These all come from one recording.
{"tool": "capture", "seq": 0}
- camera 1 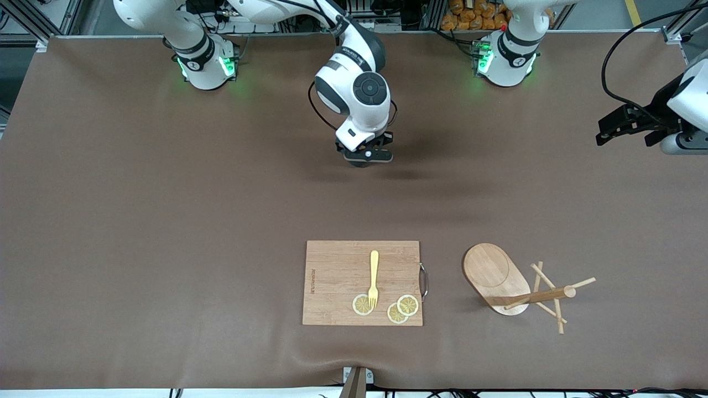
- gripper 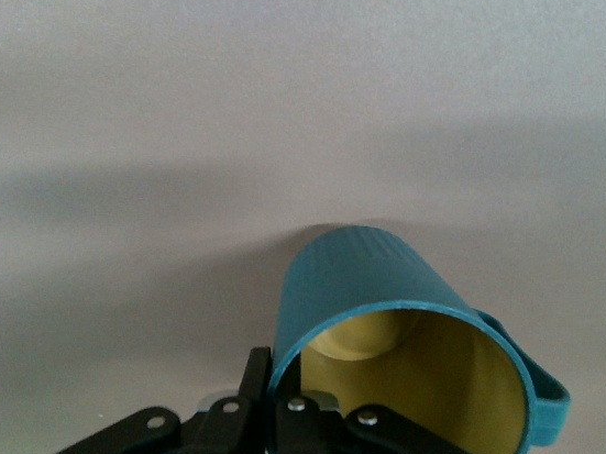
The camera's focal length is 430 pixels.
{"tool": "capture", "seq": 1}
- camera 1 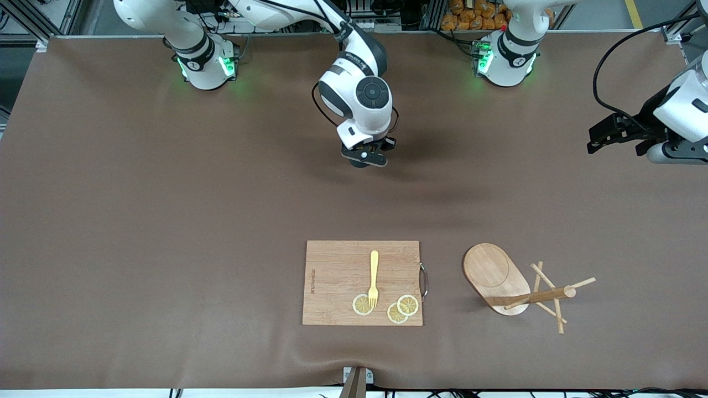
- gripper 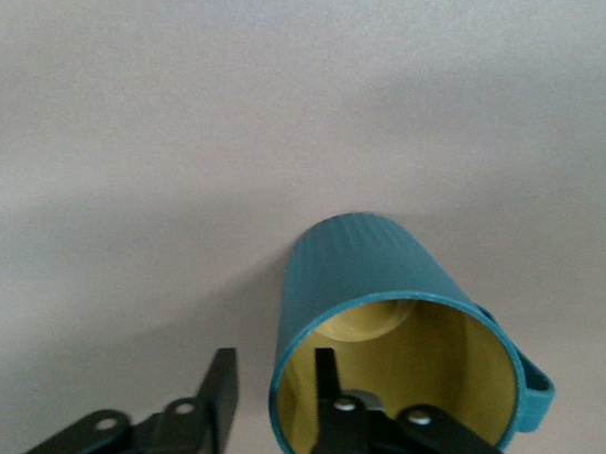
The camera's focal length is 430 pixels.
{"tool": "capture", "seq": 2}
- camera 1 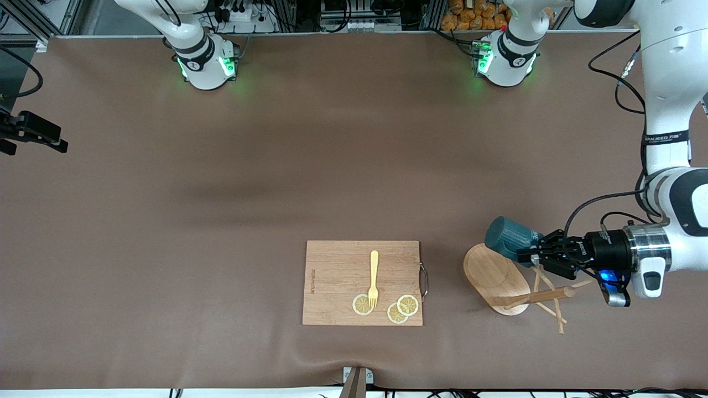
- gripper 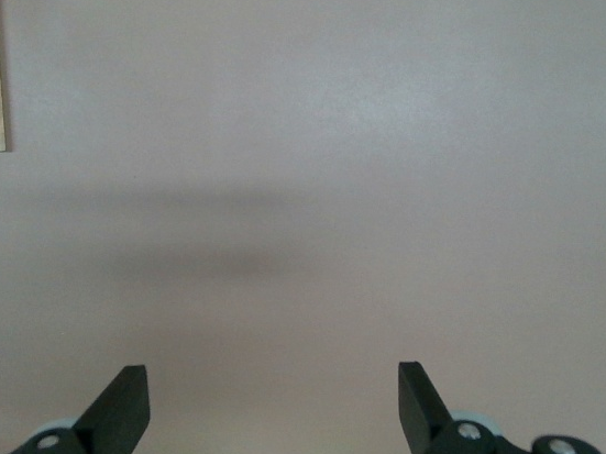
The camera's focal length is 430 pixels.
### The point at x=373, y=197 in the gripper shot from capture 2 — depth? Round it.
Depth: 0.61 m.

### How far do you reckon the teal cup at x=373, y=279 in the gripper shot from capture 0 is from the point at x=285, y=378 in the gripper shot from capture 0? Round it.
My estimate is 0.04 m.

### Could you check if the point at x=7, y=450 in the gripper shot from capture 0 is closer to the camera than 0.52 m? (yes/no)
yes

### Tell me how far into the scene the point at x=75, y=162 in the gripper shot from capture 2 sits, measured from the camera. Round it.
The point at x=75, y=162 in the gripper shot from capture 2 sits about 0.61 m away.

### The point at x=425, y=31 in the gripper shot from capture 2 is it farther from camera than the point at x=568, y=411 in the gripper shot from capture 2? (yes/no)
no

